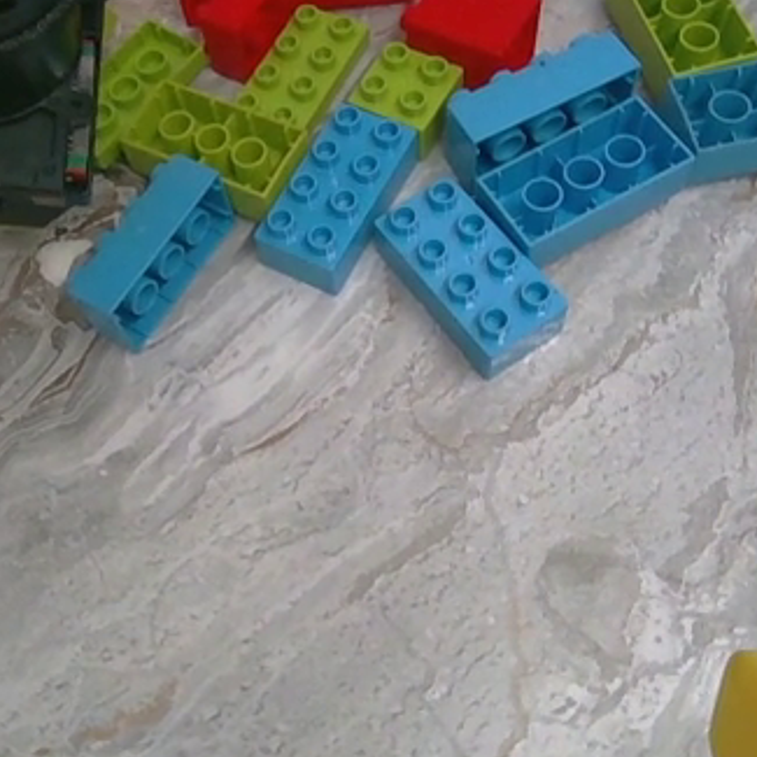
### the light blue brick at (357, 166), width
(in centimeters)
3.2

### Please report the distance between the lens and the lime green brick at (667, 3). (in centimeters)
32.9

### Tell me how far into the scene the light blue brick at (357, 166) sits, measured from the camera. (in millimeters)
319

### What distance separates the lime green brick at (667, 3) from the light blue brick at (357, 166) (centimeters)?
13.0

